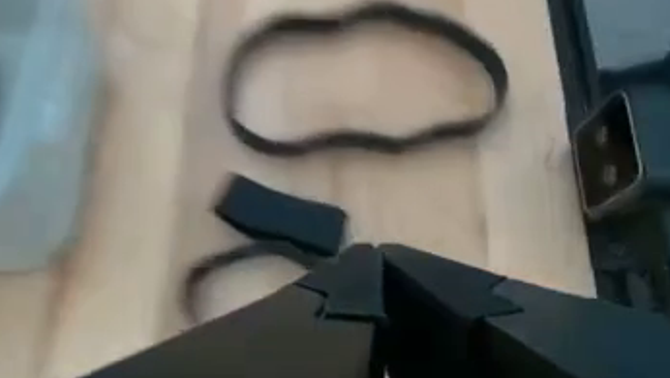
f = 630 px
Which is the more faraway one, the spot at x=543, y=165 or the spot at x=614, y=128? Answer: The spot at x=543, y=165
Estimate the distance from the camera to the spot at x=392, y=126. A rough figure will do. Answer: Around 29 centimetres
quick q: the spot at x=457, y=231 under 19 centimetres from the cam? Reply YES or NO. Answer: NO
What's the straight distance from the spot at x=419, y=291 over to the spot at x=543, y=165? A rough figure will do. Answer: Around 23 centimetres
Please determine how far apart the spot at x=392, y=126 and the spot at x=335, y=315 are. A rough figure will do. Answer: Around 23 centimetres
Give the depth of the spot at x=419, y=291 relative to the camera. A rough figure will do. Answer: Around 8 centimetres
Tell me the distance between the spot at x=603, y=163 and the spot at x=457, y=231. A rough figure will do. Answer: Around 6 centimetres
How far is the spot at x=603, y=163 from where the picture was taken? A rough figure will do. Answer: Around 25 centimetres
